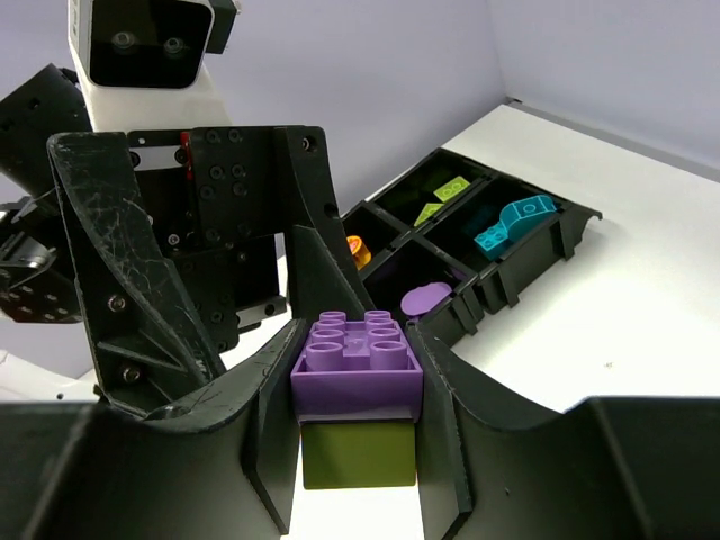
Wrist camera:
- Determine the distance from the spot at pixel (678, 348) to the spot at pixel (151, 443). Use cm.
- Roughly 48.9 centimetres
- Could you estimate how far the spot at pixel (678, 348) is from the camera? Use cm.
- Roughly 40.8 centimetres
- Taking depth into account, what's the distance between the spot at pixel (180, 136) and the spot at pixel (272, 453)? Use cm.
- Roughly 14.0 centimetres
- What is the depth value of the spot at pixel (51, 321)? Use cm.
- Roughly 27.5 centimetres
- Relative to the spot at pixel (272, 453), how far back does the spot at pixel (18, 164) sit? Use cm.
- Roughly 11.0 centimetres
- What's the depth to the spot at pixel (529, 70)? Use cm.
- Roughly 74.3 centimetres
